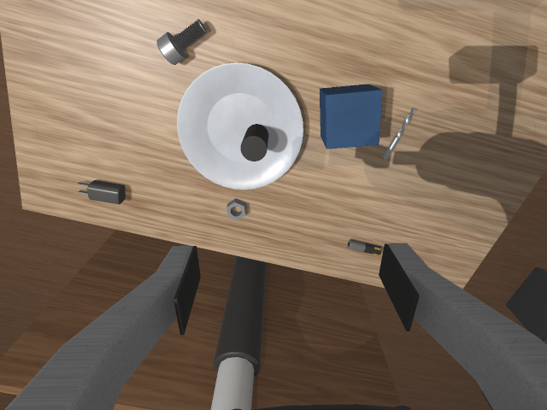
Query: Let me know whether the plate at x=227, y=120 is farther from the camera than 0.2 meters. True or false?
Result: true
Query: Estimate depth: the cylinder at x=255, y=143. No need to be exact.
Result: roughly 0.35 meters
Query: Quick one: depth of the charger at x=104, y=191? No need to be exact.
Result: roughly 0.43 meters
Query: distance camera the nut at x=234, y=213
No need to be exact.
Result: roughly 0.46 meters
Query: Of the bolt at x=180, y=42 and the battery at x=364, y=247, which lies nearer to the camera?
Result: the bolt
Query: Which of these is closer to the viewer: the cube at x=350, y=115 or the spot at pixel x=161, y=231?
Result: the cube at x=350, y=115
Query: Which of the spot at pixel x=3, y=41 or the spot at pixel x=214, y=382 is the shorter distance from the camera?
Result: the spot at pixel x=3, y=41
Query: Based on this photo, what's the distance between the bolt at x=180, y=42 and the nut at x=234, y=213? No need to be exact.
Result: roughly 0.23 meters
